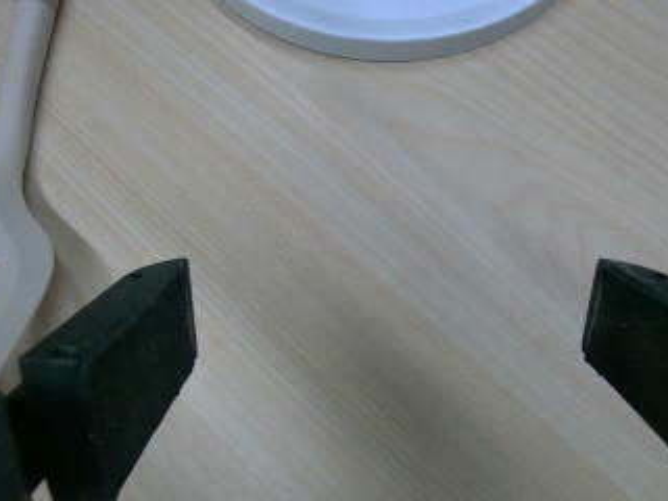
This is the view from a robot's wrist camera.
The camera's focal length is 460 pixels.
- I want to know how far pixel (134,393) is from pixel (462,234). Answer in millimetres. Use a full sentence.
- Measured point to point, pixel (134,393) and pixel (462,234) are 133 millimetres apart.
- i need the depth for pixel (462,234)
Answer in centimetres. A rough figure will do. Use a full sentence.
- From the viewpoint of this photo, pixel (462,234) is 17 centimetres away.
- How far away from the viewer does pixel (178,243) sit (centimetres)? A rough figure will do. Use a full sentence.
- Pixel (178,243) appears at a camera distance of 18 centimetres.
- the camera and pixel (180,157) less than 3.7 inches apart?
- nope
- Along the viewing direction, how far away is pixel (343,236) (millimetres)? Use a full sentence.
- The estimated depth of pixel (343,236) from the camera is 176 millimetres.
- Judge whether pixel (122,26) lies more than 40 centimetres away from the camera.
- nope
